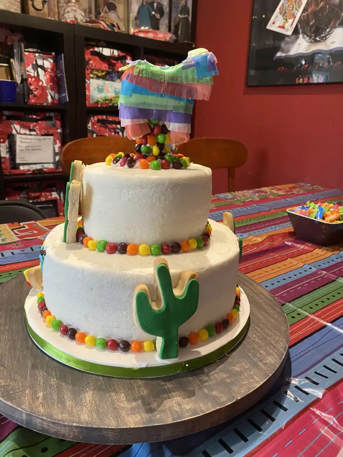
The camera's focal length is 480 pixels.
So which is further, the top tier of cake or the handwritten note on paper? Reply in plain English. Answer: Probably the handwritten note on paper.
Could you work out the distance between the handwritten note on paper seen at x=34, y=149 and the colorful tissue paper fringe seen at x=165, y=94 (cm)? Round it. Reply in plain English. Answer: Approximately 121 cm.
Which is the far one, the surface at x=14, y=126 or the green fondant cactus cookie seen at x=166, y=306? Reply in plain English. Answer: My answer is the surface at x=14, y=126.
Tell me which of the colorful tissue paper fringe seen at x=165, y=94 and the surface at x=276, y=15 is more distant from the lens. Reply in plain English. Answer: Looks like the surface at x=276, y=15.
